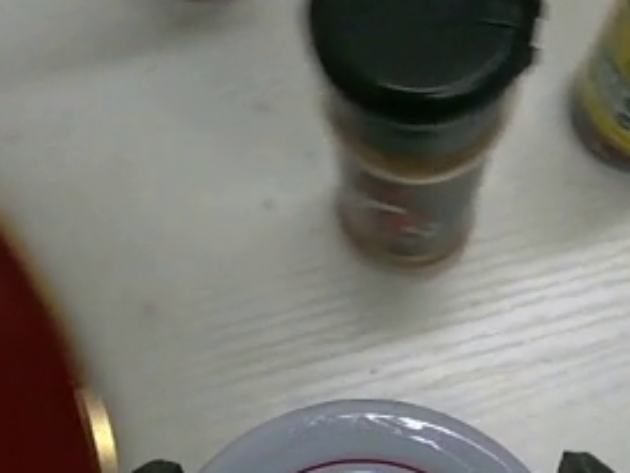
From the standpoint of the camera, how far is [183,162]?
0.27m

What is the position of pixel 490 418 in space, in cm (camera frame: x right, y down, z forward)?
(4.7, 4.9, 23.9)

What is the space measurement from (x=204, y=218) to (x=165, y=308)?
28 mm

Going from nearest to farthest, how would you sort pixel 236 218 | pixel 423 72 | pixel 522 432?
1. pixel 423 72
2. pixel 522 432
3. pixel 236 218

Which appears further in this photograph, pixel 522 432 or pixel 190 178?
pixel 190 178

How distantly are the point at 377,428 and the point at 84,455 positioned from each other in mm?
144

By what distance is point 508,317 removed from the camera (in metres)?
0.25

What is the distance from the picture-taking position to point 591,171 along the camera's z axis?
26.0 cm

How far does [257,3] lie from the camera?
0.28m

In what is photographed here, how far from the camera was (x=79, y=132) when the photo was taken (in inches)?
10.80

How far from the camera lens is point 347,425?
11.5 centimetres

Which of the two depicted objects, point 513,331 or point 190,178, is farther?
point 190,178

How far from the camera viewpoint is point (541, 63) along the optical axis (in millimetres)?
272

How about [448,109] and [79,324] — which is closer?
[448,109]

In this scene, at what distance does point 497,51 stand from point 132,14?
6.16 inches

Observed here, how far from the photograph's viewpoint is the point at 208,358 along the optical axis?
0.821ft

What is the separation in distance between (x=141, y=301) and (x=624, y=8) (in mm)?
146

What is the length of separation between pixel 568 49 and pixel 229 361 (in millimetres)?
135

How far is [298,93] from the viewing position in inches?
10.79

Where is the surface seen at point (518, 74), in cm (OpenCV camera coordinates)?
(3.5, -2.8, 16.0)

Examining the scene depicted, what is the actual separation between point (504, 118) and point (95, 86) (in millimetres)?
143

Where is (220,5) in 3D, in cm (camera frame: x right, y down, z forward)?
(-2.7, -6.8, 28.5)

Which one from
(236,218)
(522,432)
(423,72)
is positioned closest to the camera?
(423,72)
